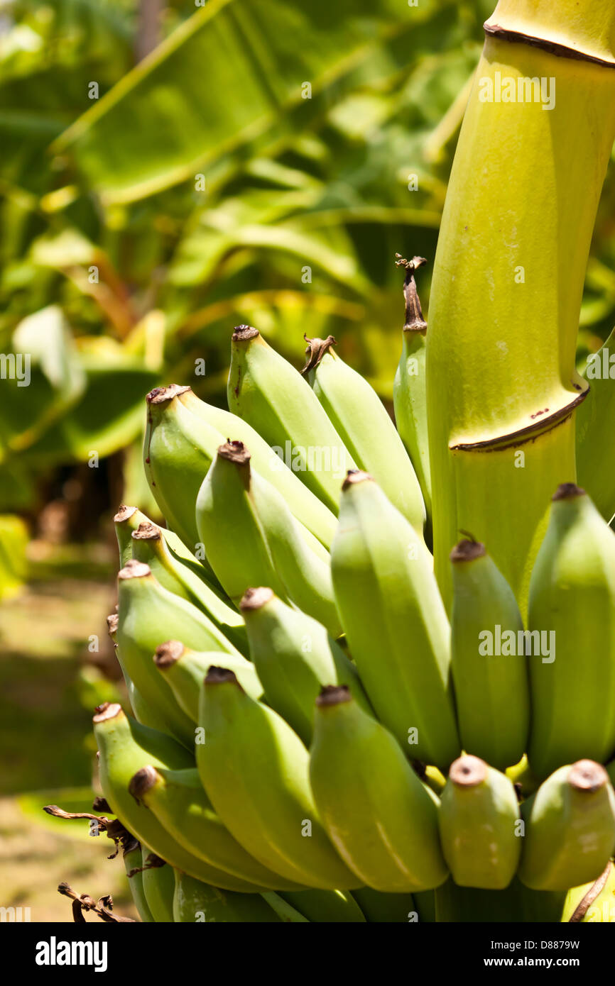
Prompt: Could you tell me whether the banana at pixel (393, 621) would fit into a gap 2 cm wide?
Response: No

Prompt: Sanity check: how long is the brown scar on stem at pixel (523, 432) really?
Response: 5.7 cm

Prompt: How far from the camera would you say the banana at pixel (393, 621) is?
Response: 51.9 cm

